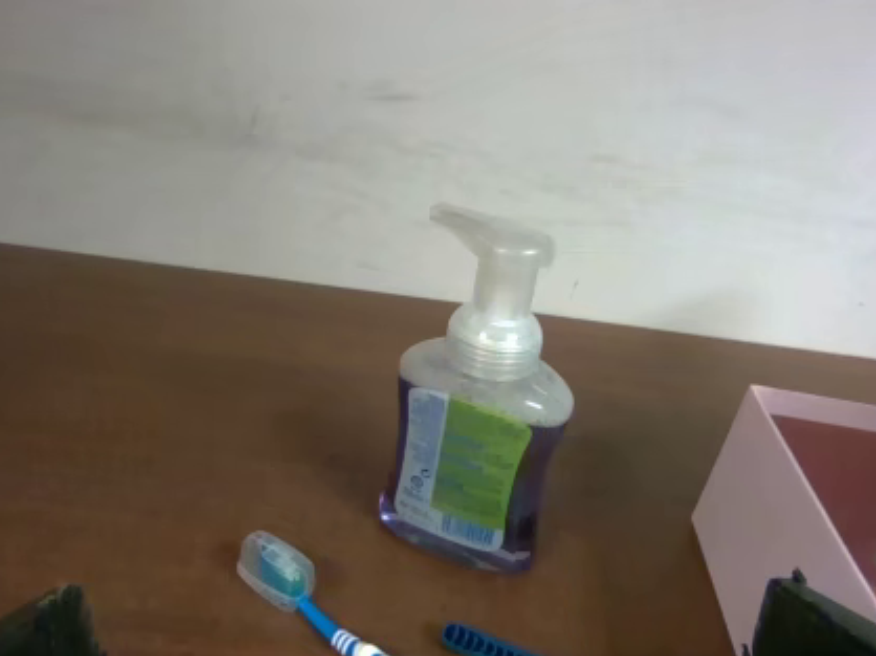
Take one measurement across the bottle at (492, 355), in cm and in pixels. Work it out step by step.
Physical span ≈ 16.4 cm
Edges: (450, 557), (519, 227)
Apparent span = √((519 − 450)² + (557 − 227)²) = 337 px
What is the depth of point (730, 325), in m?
0.642
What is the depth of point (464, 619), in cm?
31.2
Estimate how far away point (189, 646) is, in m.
0.280
